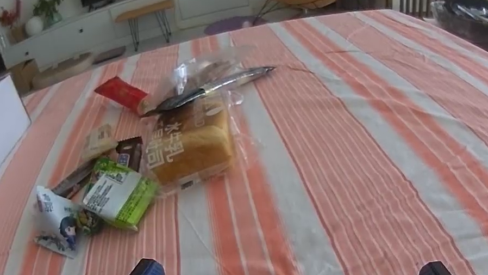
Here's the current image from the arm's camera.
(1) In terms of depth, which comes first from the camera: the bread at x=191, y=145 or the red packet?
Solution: The bread
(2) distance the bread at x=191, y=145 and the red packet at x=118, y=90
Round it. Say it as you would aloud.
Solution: Twenty-three centimetres
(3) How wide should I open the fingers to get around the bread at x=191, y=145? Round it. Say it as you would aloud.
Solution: Eight centimetres
